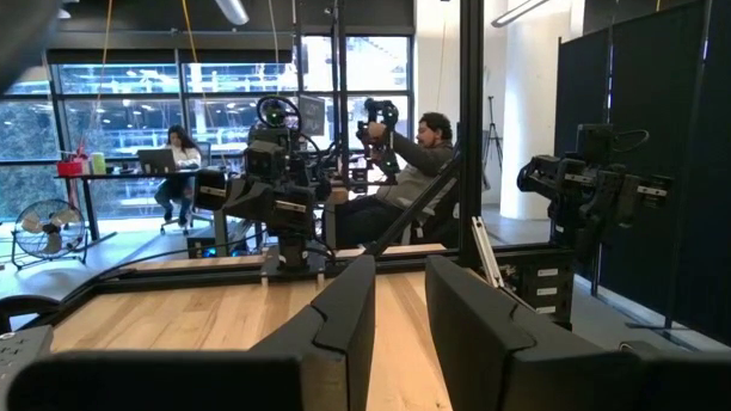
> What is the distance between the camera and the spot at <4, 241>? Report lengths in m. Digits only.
3.67
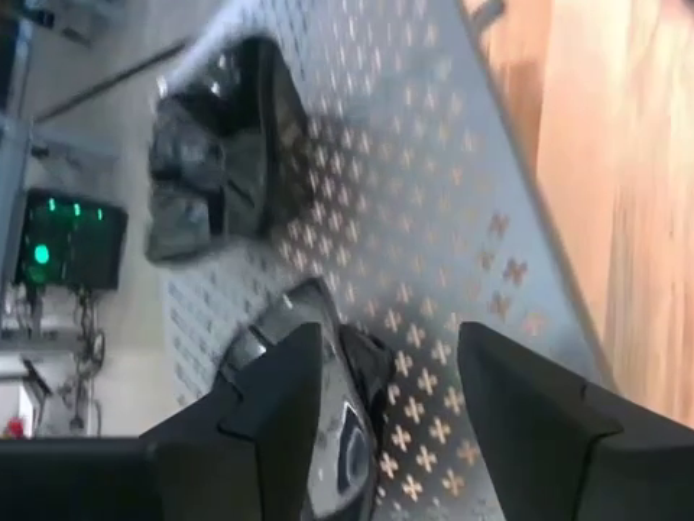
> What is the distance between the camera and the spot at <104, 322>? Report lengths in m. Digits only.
2.56
